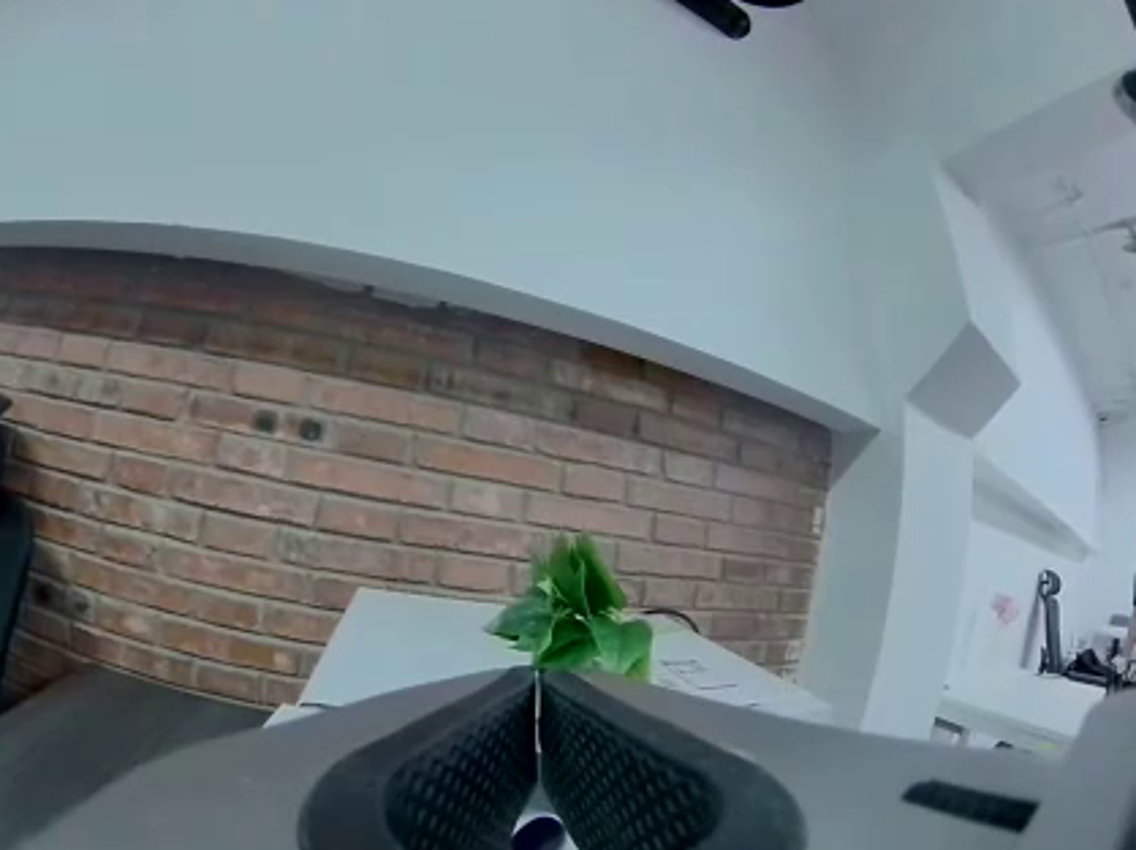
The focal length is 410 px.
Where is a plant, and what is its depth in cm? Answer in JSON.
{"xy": [577, 609], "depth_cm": 34.4}
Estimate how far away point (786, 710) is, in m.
0.287
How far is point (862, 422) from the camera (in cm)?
73.3
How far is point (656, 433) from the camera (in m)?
0.732
